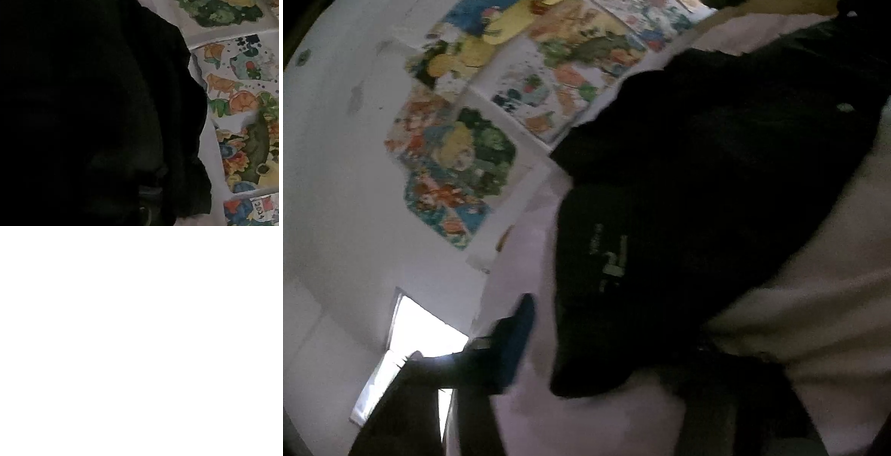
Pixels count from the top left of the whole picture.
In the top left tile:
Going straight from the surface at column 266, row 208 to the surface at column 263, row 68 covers 46.7 cm.
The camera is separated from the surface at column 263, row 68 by 75.4 cm.
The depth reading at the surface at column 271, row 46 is 75.3 cm.
